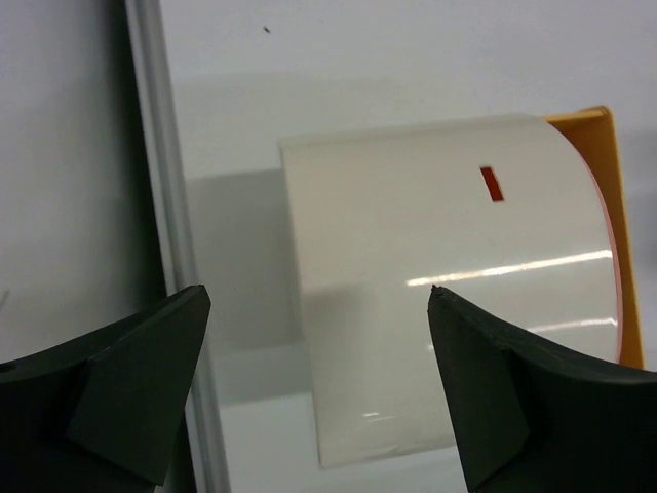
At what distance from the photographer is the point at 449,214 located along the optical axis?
0.675 ft

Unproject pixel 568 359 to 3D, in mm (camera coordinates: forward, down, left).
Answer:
(79, 22, -47)

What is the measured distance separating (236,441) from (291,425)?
0.059 metres

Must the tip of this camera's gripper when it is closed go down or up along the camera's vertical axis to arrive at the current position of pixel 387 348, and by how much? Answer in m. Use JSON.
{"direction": "down", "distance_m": 0.031}

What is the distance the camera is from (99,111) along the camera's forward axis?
40.6cm

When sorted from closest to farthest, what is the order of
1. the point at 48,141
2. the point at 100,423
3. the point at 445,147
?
the point at 100,423
the point at 445,147
the point at 48,141

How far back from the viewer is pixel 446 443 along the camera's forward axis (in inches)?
8.53

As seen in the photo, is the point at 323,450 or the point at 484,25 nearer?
the point at 323,450

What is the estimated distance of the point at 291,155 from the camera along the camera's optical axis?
220 mm

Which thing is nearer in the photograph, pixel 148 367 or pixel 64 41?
pixel 148 367

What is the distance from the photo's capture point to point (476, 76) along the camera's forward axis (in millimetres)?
467

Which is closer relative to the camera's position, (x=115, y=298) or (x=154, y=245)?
(x=115, y=298)

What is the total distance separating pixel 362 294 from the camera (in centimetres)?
19.5

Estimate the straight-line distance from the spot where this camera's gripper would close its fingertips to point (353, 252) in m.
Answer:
0.053

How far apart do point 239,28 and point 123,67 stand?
132mm

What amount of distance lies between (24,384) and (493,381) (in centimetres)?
9.0

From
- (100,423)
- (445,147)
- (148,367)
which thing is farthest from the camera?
(445,147)

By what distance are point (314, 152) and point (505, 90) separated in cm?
35.7

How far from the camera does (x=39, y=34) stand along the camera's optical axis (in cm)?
37.8

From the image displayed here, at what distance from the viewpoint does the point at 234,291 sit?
0.424 meters

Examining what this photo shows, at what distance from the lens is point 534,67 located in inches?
18.85

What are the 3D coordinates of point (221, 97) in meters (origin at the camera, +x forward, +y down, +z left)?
(0.421, -0.157, 0.117)

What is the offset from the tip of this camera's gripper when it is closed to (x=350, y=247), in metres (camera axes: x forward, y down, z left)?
(0.048, -0.019, -0.016)

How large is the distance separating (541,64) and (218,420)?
553 millimetres

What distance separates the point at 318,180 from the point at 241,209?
0.235 metres

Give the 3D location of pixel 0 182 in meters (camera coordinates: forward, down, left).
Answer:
(0.348, -0.057, 0.290)

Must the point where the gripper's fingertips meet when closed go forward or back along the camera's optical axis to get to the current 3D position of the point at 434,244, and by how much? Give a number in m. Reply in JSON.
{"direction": "forward", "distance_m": 0.052}
